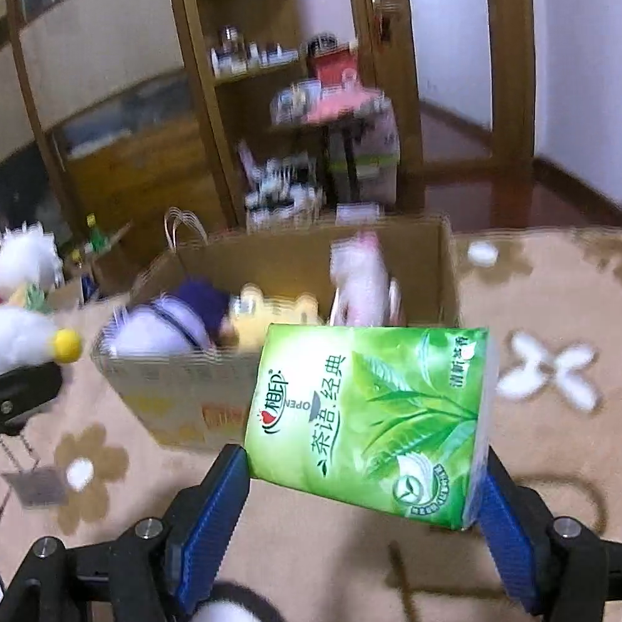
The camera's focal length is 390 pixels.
Q: Looking at the green packet at [364, 416], how wide is it? I need it in cm. Just the number.
A: 4.9
Q: Judging from the image, how far is the cardboard box at [190, 399] from the white-haired small plush at [37, 255]? I need it in cm. Just the number.
A: 99.2
Q: What's the depth to the green packet at [364, 416]? I need it in cm. Just the number.
A: 10.1
